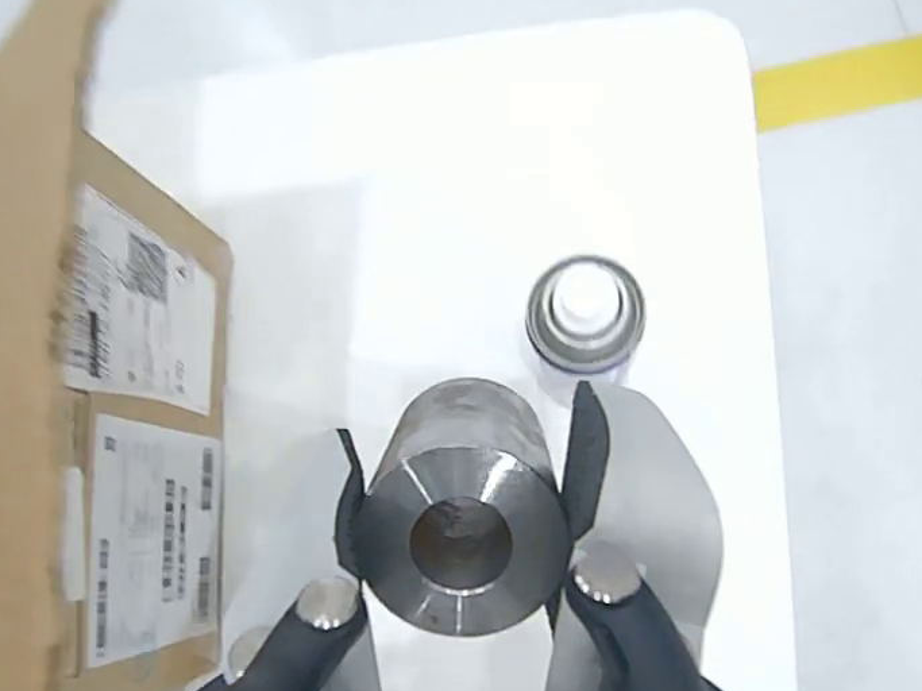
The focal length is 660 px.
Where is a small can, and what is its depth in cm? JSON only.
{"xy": [586, 316], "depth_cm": 23.5}
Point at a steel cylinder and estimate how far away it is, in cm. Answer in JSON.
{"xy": [461, 539], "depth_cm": 11.3}
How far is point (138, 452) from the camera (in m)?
0.286
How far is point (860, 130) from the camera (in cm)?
88.5
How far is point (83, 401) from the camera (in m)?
0.250
